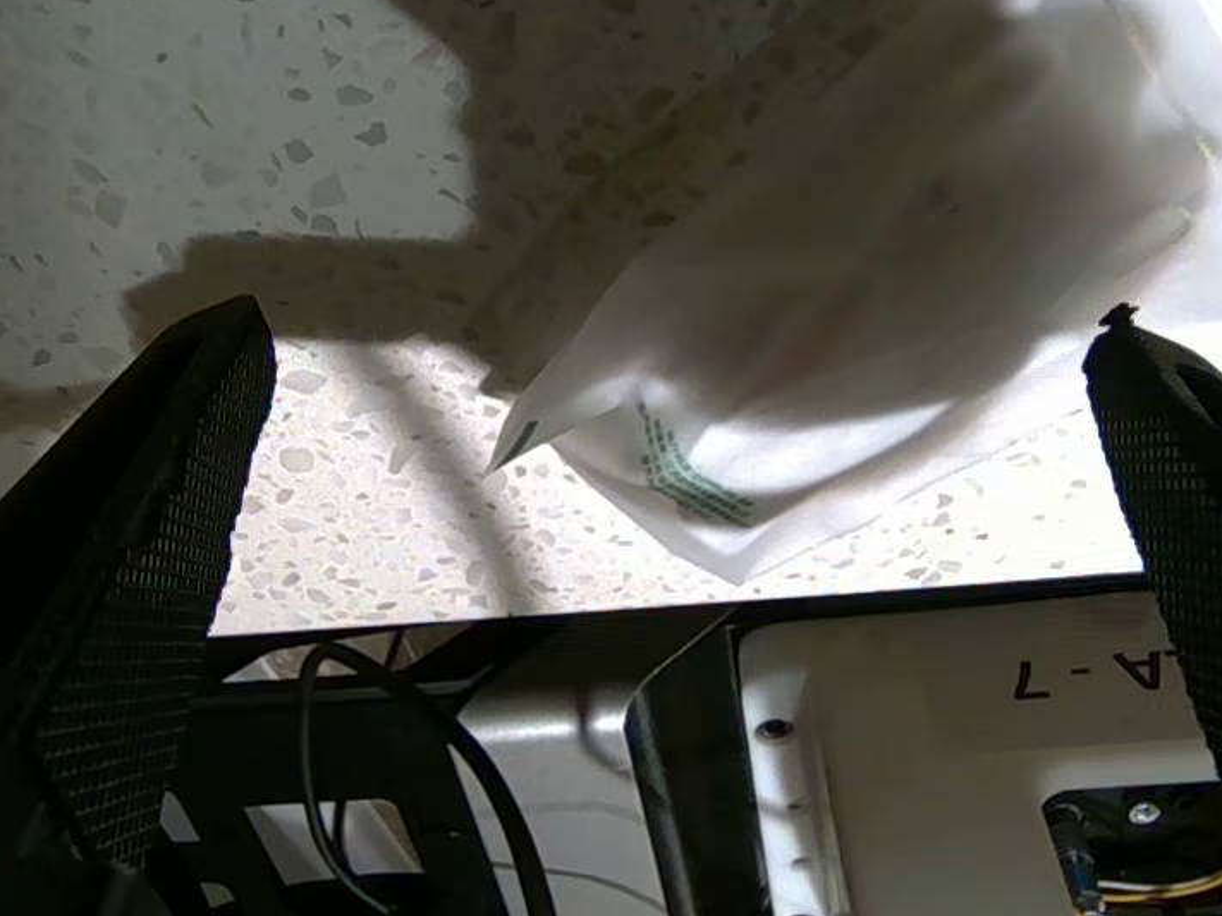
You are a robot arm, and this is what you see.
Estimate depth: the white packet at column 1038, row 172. 13.0 cm.
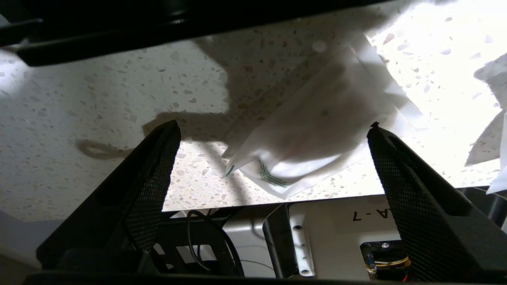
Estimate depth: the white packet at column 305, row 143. 14.0 cm.
